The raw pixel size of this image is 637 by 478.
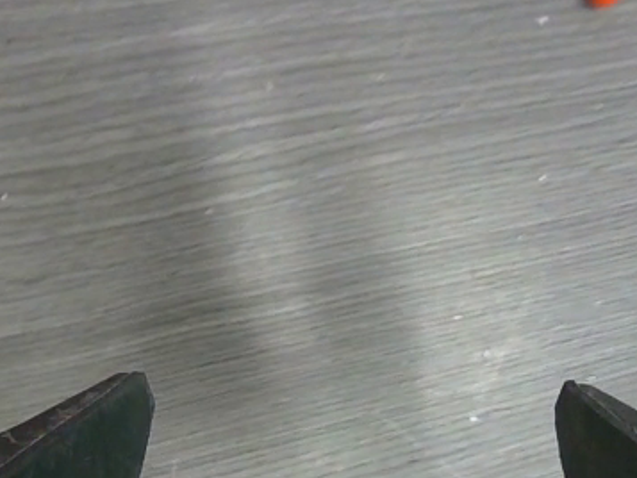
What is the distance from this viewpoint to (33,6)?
0.694 feet

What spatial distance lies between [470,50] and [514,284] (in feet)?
0.26

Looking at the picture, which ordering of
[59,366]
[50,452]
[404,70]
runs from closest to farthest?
[50,452] < [59,366] < [404,70]

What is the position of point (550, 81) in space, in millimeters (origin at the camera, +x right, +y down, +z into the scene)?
(79, -54, 240)

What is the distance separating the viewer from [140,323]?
215mm

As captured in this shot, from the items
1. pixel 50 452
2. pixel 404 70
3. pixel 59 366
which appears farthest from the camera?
pixel 404 70

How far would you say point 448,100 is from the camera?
0.766ft

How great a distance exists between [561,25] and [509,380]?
0.402ft

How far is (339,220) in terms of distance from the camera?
22.6cm

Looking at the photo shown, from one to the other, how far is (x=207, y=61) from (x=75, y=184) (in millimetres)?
54

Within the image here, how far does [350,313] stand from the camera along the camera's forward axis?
0.743ft

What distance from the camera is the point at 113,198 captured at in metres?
0.21

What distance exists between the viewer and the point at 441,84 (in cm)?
23.3

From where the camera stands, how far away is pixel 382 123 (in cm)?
22.9

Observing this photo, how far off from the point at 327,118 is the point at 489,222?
0.06 metres

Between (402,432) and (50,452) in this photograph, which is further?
(402,432)

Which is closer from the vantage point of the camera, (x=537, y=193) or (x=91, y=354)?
(x=91, y=354)

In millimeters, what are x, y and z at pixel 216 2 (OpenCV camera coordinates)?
(-30, -71, 221)

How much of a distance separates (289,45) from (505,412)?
0.463ft

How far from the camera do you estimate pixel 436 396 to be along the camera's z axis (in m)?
0.23

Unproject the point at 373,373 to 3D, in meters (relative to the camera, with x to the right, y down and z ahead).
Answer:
(0.018, 0.044, 0.227)

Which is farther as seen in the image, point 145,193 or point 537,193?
point 537,193

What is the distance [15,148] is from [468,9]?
14.7 cm
